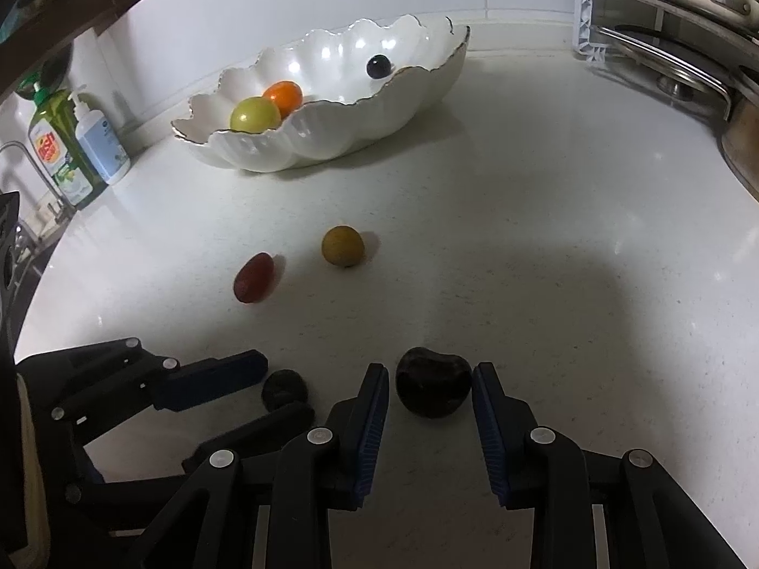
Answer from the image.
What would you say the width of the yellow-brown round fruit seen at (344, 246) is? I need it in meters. Somewhere near 0.024m.
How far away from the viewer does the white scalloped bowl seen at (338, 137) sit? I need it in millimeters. It's about 195mm away.
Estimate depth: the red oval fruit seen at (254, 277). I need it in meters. Looks like 0.169m.
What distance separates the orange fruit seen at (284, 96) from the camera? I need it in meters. Depth: 0.274m.
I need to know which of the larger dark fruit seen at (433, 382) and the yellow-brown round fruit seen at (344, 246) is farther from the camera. The yellow-brown round fruit is further.
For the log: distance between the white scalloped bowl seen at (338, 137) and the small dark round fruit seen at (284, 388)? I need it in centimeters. It comes to 15.3cm.
